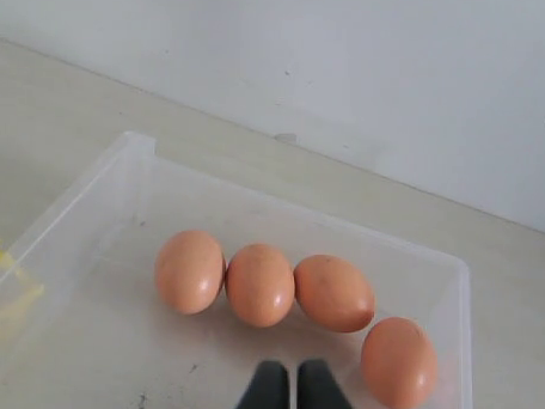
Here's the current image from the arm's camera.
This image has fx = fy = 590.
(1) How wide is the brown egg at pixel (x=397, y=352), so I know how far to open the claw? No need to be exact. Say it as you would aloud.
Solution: five centimetres
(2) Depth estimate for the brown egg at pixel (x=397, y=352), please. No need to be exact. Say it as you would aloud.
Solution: thirty-three centimetres
